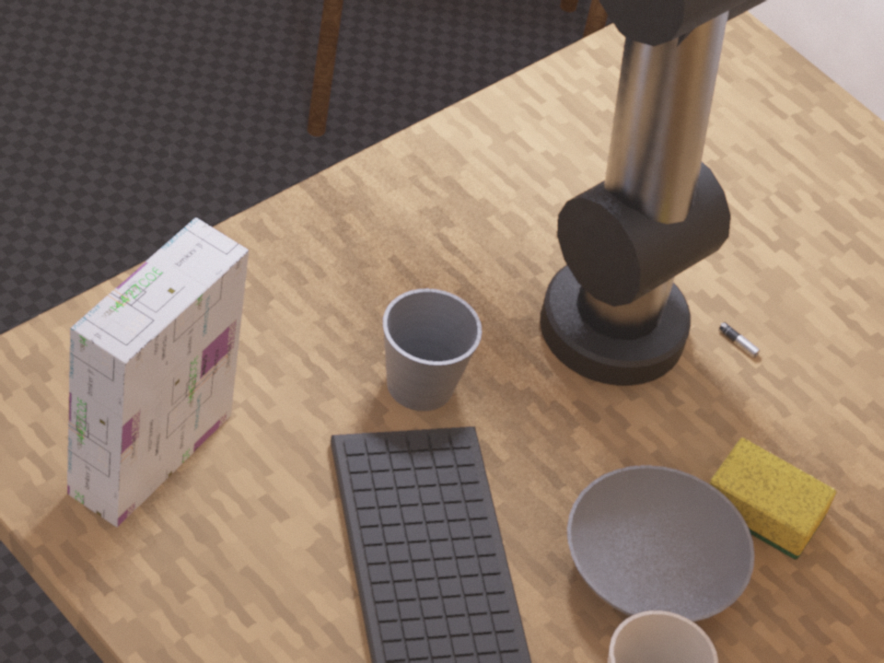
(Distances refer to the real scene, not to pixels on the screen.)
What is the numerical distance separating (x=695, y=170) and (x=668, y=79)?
11.8cm

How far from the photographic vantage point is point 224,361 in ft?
6.15

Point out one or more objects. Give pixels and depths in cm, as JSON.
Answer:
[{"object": "battery", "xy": [738, 340], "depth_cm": 208.7}, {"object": "sponge", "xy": [773, 497], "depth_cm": 193.3}]

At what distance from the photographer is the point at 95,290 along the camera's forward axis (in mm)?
2028

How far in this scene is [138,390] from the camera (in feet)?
5.74

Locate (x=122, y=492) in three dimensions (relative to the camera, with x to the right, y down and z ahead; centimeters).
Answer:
(-26.4, 13.3, 183.1)

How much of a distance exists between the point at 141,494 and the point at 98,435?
0.10m

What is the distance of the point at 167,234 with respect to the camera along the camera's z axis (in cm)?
323.7

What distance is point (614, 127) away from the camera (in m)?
1.89

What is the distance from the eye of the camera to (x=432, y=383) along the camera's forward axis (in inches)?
76.69

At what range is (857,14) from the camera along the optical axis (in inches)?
90.11

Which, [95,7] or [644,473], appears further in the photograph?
[95,7]

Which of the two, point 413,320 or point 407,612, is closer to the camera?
point 407,612

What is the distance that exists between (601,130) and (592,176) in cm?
6.8

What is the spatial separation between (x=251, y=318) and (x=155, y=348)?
0.30m

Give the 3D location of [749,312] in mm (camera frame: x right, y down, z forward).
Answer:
(294, -18, 2124)

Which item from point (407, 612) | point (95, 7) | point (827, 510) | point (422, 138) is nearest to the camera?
point (407, 612)

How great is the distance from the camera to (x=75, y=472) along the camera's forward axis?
1.85 metres
